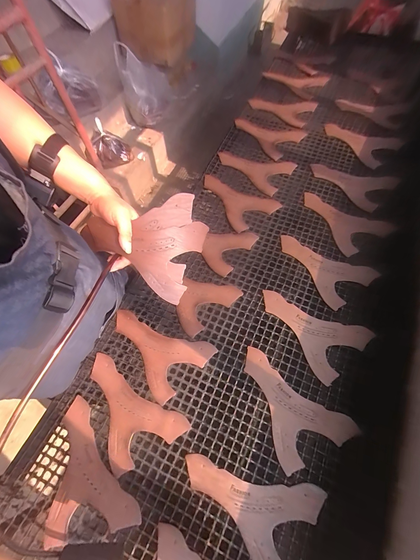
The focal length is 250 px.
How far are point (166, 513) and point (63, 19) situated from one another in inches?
93.85

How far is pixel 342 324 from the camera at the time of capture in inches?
22.16

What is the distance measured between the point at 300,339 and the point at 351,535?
0.315m

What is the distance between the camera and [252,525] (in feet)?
1.328

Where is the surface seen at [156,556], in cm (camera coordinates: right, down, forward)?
(-8.8, 44.8, 38.4)

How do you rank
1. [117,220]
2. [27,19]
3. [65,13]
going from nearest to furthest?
[117,220] < [27,19] < [65,13]

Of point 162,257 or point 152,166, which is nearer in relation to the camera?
point 162,257

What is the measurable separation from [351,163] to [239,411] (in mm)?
817

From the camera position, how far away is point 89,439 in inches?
18.00

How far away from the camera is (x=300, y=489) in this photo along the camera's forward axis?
0.427 metres

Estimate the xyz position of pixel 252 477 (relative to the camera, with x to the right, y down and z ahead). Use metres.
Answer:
(0.075, 0.353, 0.437)

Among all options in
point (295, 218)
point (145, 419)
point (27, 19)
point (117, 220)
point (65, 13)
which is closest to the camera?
point (117, 220)

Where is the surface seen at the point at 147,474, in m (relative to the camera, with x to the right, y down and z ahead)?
(-0.114, 0.354, 0.436)

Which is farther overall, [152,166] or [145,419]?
[152,166]

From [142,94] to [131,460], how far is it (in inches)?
74.40

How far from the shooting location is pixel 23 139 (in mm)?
367

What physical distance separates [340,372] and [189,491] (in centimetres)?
36.6

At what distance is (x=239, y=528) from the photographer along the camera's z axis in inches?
15.84

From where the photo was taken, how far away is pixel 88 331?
379 millimetres

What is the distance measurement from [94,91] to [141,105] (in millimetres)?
282

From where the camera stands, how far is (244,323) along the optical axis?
56.0 centimetres

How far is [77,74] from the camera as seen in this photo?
130.1cm
